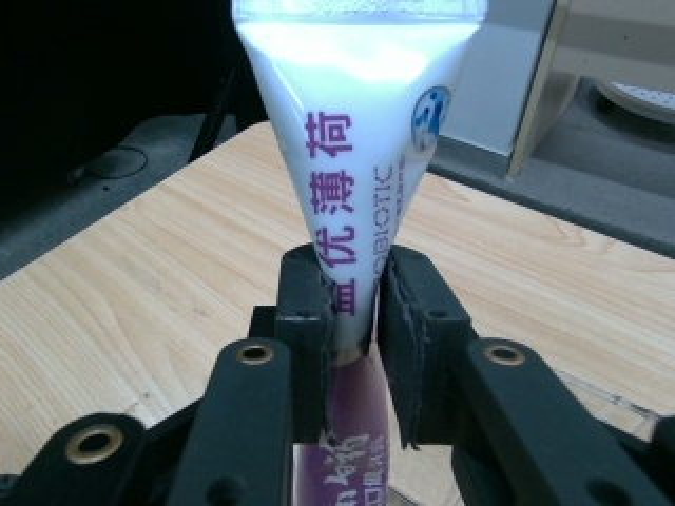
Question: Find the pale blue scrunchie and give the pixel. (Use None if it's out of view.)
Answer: None

